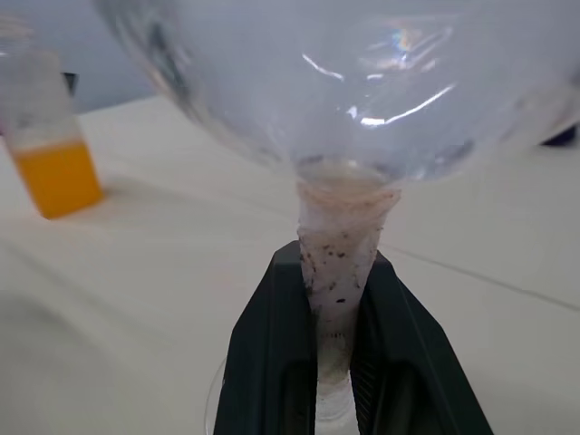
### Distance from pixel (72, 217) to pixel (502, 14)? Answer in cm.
approx. 33.6 cm

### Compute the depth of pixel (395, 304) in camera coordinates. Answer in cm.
approx. 6.6 cm

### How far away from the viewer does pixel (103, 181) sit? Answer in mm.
approx. 370 mm

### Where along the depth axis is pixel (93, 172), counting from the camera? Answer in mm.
approx. 332 mm

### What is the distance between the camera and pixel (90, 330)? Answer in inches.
approx. 7.8 in

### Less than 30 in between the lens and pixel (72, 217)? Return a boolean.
true

